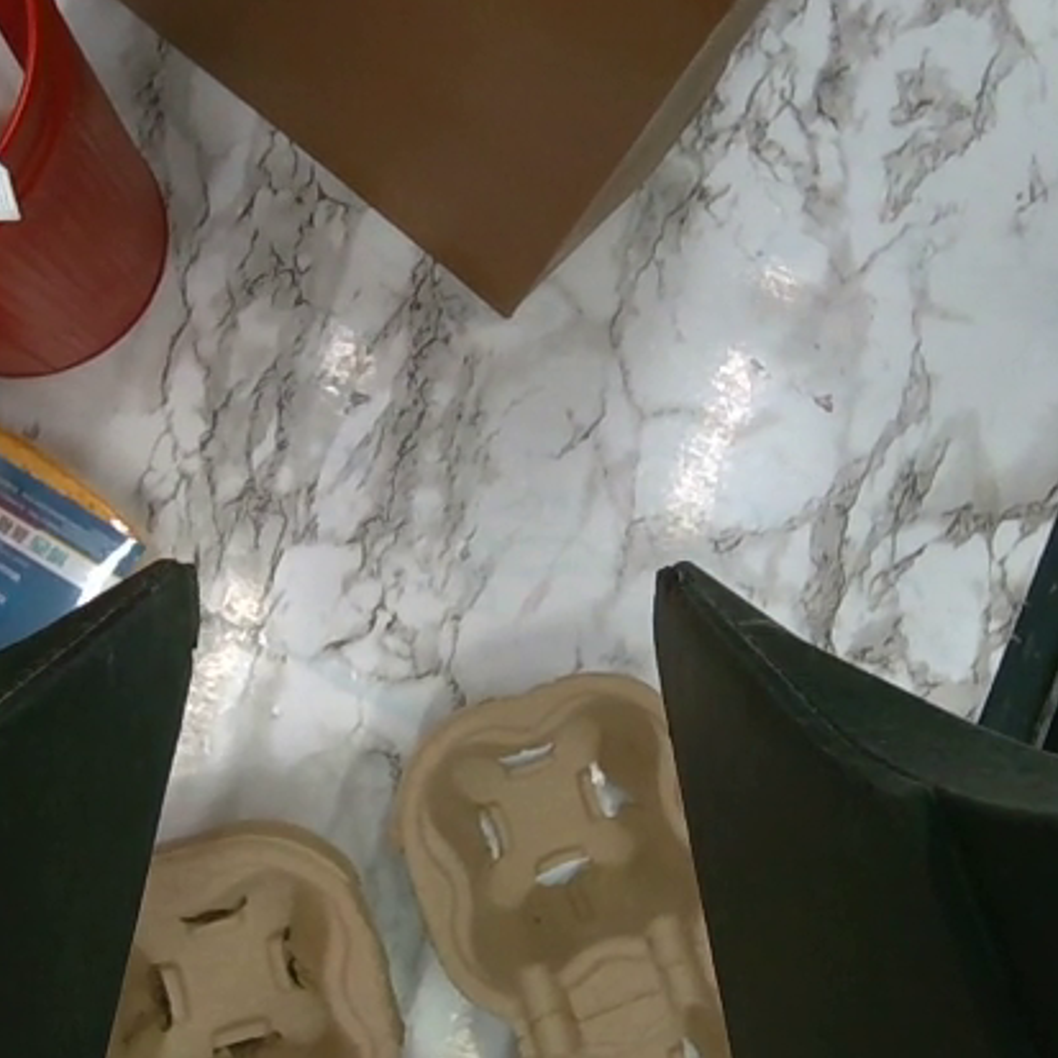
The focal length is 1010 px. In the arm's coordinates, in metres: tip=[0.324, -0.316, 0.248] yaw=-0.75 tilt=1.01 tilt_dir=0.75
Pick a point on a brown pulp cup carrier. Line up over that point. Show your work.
Brown pulp cup carrier: pixel (541, 821)
Going straight down, the gripper lands at: (385, 589)
Gap right in the image ≈ 0.058 m
Gap up in the image ≈ -0.086 m
Image right, in the arm's axes = (cos(yaw), sin(yaw)) = (cos(-0.75), sin(-0.75)) = (0.732, -0.682)
Image up, in the arm's axes = (-sin(yaw), cos(yaw)) = (0.682, 0.732)
Move = gap right · image right + gap up · image up = 0.058 · (0.732, -0.682) + (-0.086) · (0.682, 0.732) = (-0.016, -0.103) m
Target = tip + move = (0.324, -0.316) + (-0.016, -0.103) = (0.308, -0.419) m
Distance to move = √((-0.016)² + (-0.103)²) = 0.104 m
Lined up before the move (within 0.02 m)? 0.104 ≥ 0.02, so no
